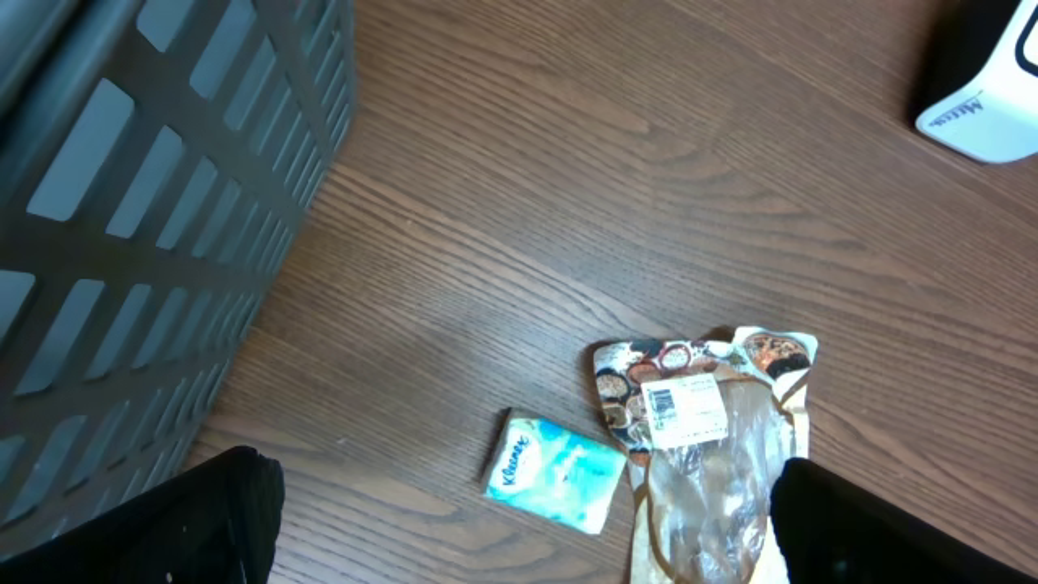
(1) The glossy teal tissue pack, length end to end?
Solution: 7.5 cm
(2) Give me the range from the camera to the grey basket.
Solution: 12.5 cm
(3) Can the hand, opened 8 cm, get around the glossy teal tissue pack? Return a boolean.
Solution: true
(4) depth of the glossy teal tissue pack
Solution: 30.9 cm
